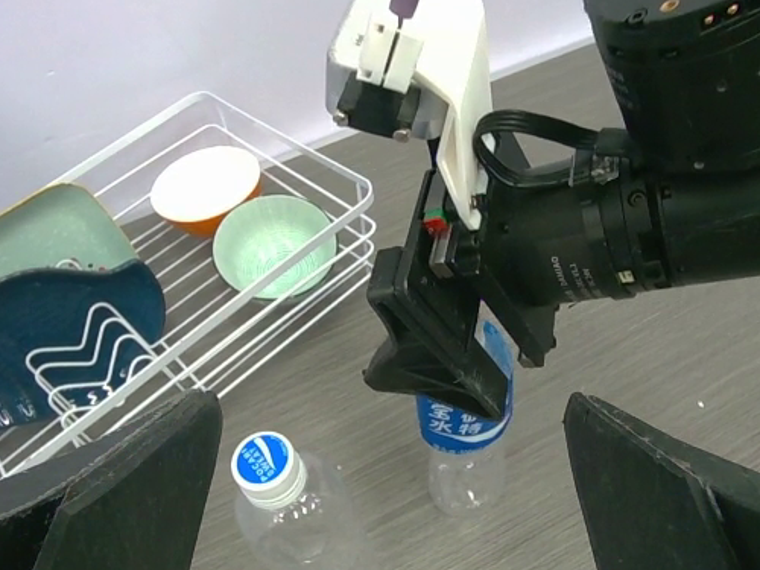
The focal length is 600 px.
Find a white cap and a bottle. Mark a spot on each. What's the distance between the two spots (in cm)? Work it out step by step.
White cap: pixel (268, 465), depth ≈ 27.1 cm
Bottle: pixel (304, 534), depth ≈ 30.3 cm
Difference in the image plane ≈ 4.4 cm
Depth difference = 30.3 - 27.1 = 3.2 cm
Distance = sqrt(difference in the image plane^2 + depth difference^2) = sqrt(4.4^2 + 3.2^2) = 5.4 cm
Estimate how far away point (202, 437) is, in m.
0.13
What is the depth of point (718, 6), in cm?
13.6
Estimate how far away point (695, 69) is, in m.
0.15
